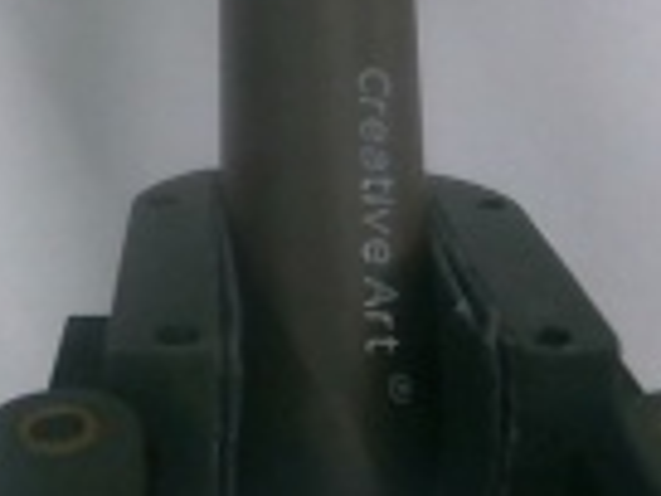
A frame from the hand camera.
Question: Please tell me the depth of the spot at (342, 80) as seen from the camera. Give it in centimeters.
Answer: approx. 8.0 centimeters

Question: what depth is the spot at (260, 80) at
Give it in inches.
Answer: approx. 3.2 inches

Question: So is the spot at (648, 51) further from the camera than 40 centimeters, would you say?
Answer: no

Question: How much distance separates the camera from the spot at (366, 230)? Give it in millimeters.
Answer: approx. 80 millimeters

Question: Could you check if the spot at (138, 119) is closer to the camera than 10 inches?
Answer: yes

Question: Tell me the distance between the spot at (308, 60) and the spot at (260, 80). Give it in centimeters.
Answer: approx. 0.4 centimeters

